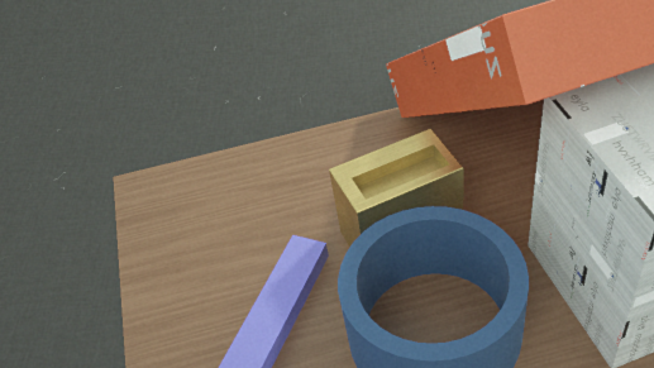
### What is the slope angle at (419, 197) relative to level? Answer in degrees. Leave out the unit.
90

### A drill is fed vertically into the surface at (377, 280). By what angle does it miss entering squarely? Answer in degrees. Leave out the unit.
90

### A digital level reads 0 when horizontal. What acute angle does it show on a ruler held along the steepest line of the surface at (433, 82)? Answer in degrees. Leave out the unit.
90

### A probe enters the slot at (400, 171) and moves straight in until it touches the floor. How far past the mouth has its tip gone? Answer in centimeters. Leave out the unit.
0.9

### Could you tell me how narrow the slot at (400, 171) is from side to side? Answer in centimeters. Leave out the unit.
1.9

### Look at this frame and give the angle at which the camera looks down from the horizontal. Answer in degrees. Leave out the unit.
46

